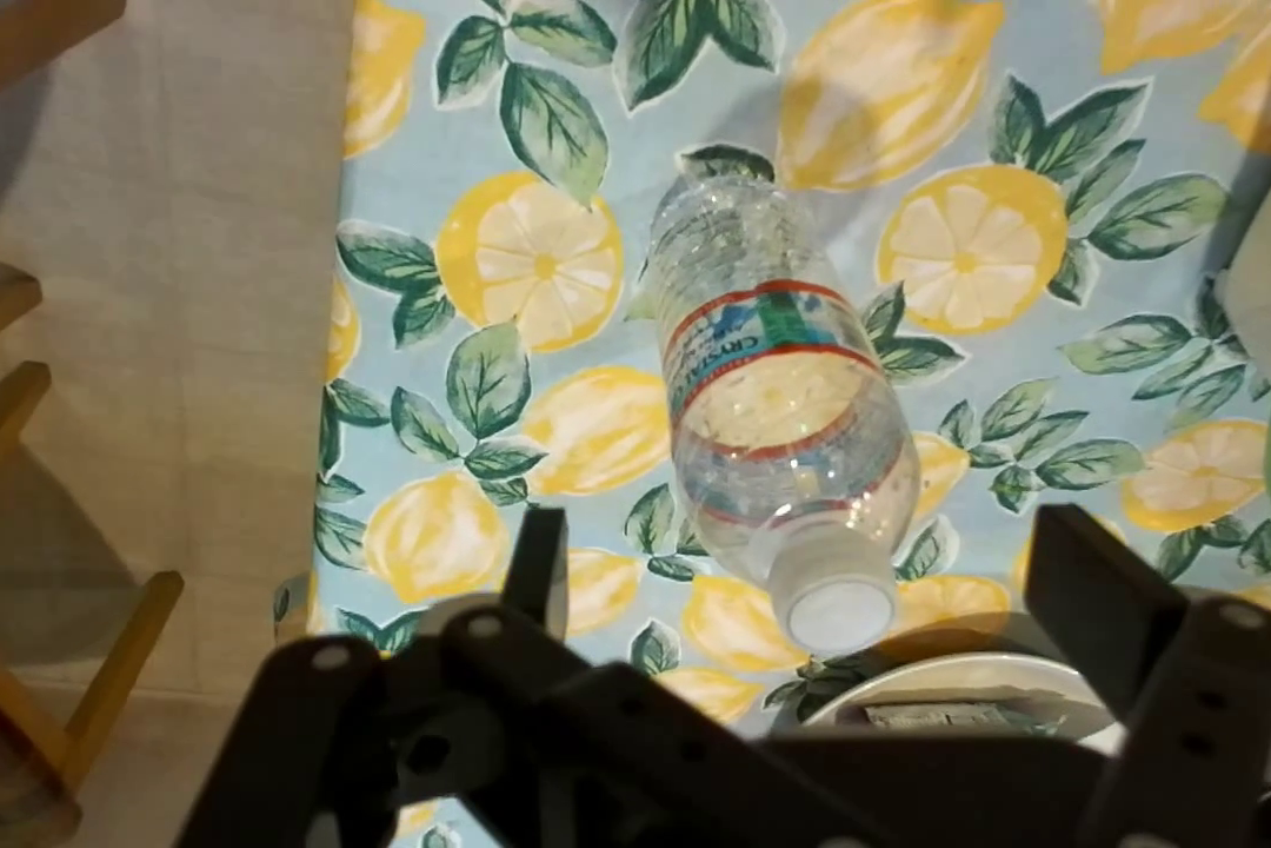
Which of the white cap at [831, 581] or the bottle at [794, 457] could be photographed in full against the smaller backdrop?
the white cap
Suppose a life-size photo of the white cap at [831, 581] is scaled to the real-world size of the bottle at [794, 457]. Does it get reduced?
no
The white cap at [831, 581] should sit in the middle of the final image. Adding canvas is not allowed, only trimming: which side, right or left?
left
